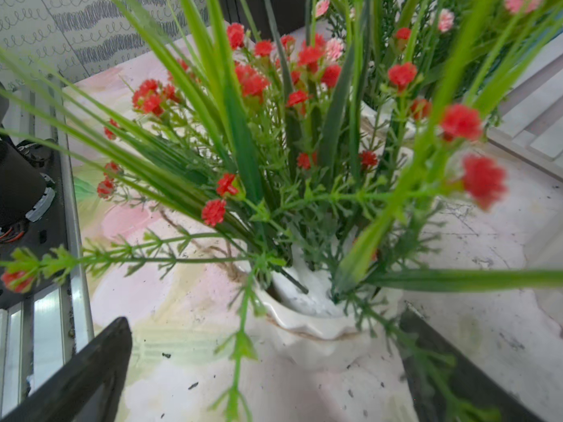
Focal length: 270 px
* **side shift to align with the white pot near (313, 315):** 2.3 cm right
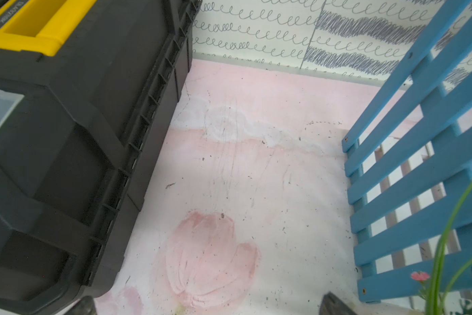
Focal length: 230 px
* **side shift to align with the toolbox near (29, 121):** 10.7 cm left
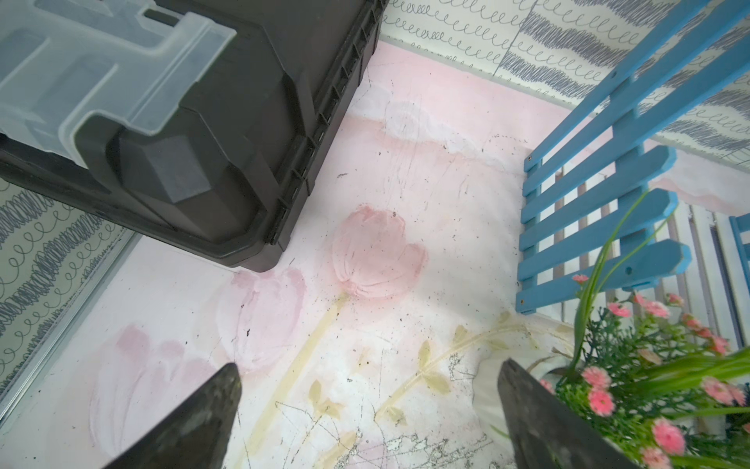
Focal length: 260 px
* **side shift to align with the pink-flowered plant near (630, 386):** 16.2 cm right
